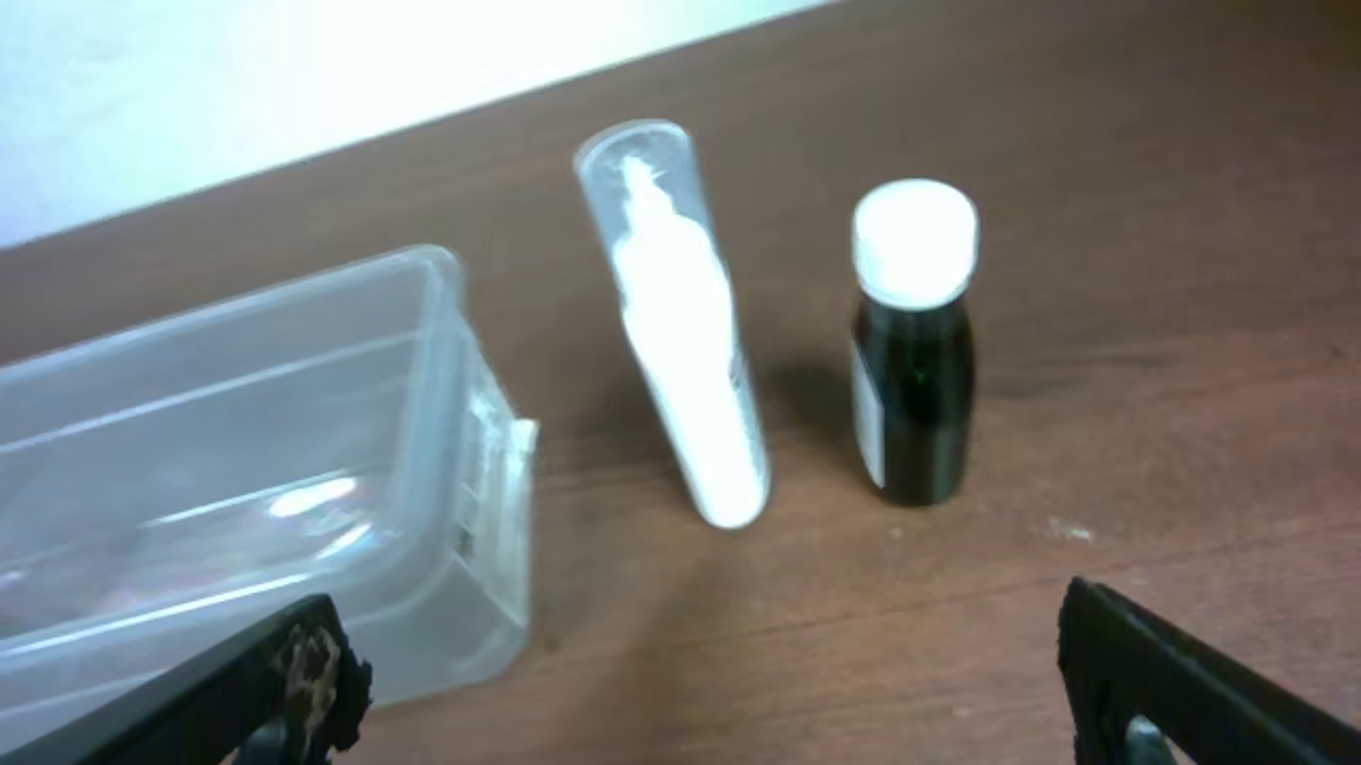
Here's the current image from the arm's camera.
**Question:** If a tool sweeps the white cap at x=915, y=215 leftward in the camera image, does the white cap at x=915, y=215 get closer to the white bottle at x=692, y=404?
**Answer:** yes

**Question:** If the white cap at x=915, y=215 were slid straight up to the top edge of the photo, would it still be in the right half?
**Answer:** yes

